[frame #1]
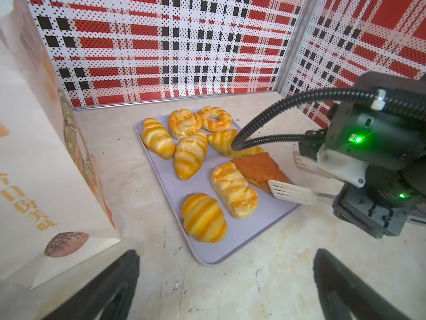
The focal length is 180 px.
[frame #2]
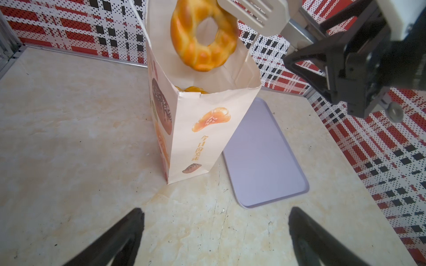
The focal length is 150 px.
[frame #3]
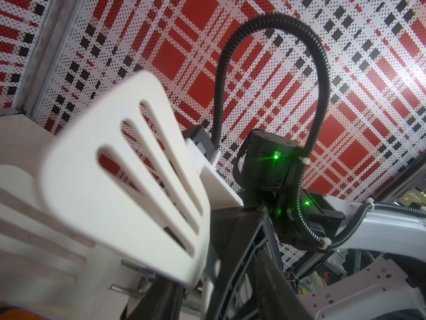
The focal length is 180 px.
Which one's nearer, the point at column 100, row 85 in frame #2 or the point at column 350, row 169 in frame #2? The point at column 100, row 85 in frame #2 is closest.
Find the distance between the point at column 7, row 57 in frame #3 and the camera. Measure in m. 0.433 m, roughly.
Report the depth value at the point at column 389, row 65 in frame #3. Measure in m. About 0.467 m from the camera.
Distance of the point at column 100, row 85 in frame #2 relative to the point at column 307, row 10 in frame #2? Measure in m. They're about 0.718 m apart.
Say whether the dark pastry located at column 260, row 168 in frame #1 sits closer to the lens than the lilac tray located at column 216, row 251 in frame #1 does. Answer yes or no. No
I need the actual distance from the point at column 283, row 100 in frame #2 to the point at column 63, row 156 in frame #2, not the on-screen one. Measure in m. Looks like 0.787 m.
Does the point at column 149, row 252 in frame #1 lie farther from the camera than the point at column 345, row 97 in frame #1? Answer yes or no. Yes
